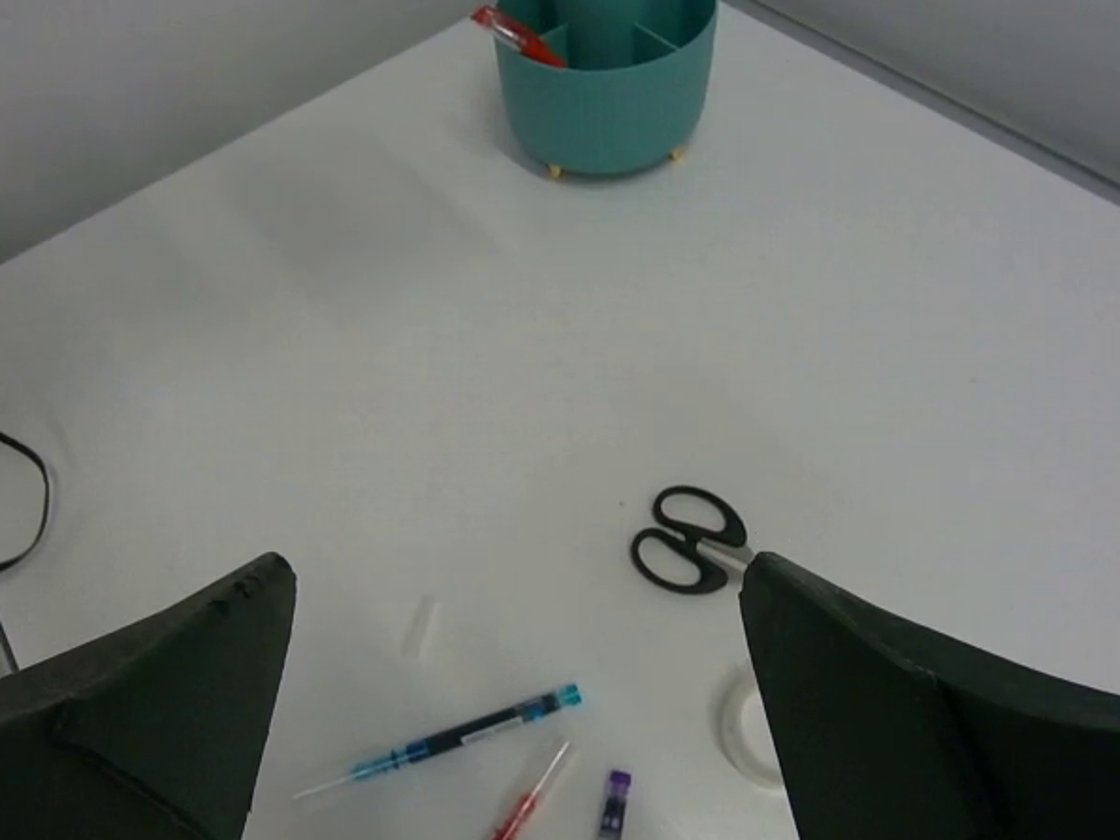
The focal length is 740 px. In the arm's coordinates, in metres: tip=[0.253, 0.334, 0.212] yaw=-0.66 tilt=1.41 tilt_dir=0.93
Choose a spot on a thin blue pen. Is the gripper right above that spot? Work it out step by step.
Thin blue pen: at (464, 741)
Where the gripper would land: (572, 770)
Gap right in the picture ≈ -0.049 m
Gap up in the picture ≈ 0.013 m
Picture right, in the arm's axes = (cos(yaw), sin(yaw)) = (cos(-0.66), sin(-0.66)) = (0.790, -0.613)
Picture up, in the arm's axes = (-sin(yaw), cos(yaw)) = (0.613, 0.790)
Move = gap right × picture right + gap up × picture up = -0.049 × (0.790, -0.613) + 0.013 × (0.613, 0.790) = (-0.031, 0.040) m
Target = tip + move = (0.253, 0.334) + (-0.031, 0.040) = (0.222, 0.374) m
Distance to move = √((-0.031)² + 0.040²) = 0.051 m
Lined up (within 0.02 m)? 0.051 ≥ 0.02, so no
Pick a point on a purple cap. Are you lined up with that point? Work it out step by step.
Purple cap: at (610, 825)
Where the gripper would land: (572, 770)
Gap right in the picture ≈ 0.016 m
Gap up in the picture ≈ -0.024 m
Picture right, in the arm's axes = (cos(yaw), sin(yaw)) = (cos(-0.66), sin(-0.66)) = (0.790, -0.613)
Picture up, in the arm's axes = (-sin(yaw), cos(yaw)) = (0.613, 0.790)
Move = gap right × picture right + gap up × picture up = 0.016 × (0.790, -0.613) + (-0.024) × (0.613, 0.790) = (-0.002, -0.029) m
Target = tip + move = (0.253, 0.334) + (-0.002, -0.029) = (0.251, 0.305) m
Distance to move = √((-0.002)² + (-0.029)²) = 0.029 m
Lined up (within 0.02 m)? 0.029 ≥ 0.02, so no
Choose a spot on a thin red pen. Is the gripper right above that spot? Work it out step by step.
Thin red pen: at (518, 31)
Where the gripper would land: (572, 770)
Gap right in the picture ≈ -0.010 m
Gap up in the picture ≈ 0.411 m
Picture right, in the arm's axes = (cos(yaw), sin(yaw)) = (cos(-0.66), sin(-0.66)) = (0.790, -0.613)
Picture up, in the arm's axes = (-sin(yaw), cos(yaw)) = (0.613, 0.790)
Move = gap right × picture right + gap up × picture up = -0.010 × (0.790, -0.613) + 0.411 × (0.613, 0.790) = (0.244, 0.331) m
Target = tip + move = (0.253, 0.334) + (0.244, 0.331) = (0.497, 0.665) m
Distance to move = √(0.244² + 0.331²) = 0.411 m
Lined up (within 0.02 m)? 0.411 ≥ 0.02, so no
